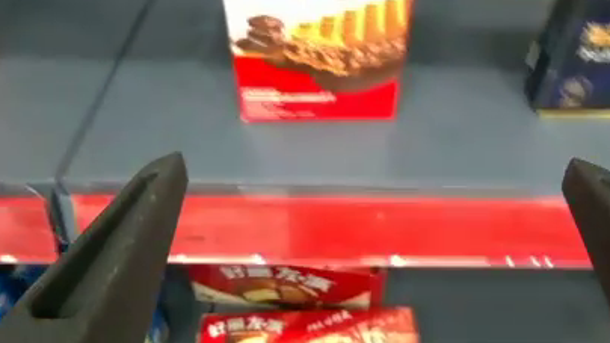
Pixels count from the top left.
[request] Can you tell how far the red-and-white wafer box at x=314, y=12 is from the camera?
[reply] The red-and-white wafer box at x=314, y=12 sits about 27.0 centimetres away.
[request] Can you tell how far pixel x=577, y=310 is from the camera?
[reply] Pixel x=577, y=310 sits about 66.8 centimetres away.
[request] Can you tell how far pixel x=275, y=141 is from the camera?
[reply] Pixel x=275, y=141 sits about 31.4 centimetres away.
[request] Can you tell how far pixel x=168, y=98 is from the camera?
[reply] Pixel x=168, y=98 sits about 34.6 centimetres away.
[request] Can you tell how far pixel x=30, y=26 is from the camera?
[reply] Pixel x=30, y=26 sits about 41.3 centimetres away.
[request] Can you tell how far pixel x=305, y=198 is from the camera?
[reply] Pixel x=305, y=198 sits about 28.4 centimetres away.
